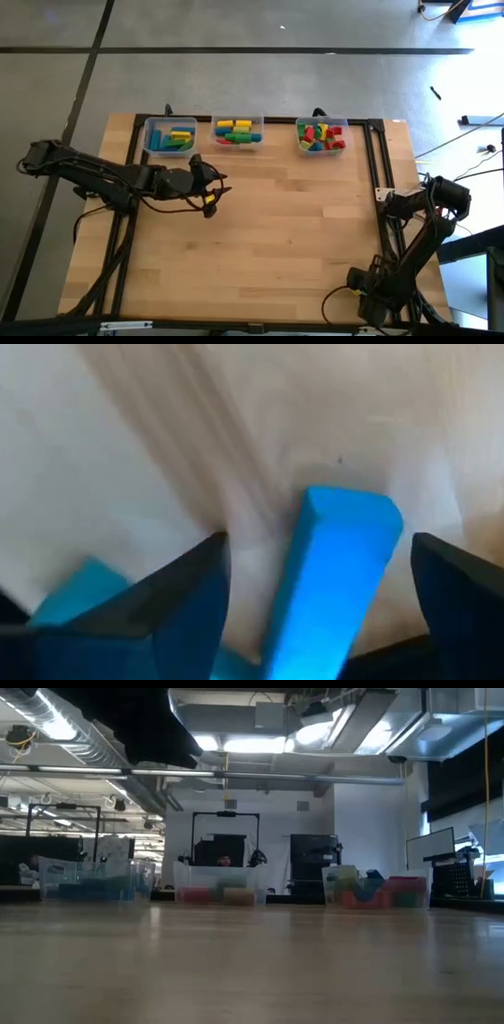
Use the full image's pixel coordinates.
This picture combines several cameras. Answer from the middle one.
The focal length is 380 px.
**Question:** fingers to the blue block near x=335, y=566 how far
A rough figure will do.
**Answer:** 1 cm

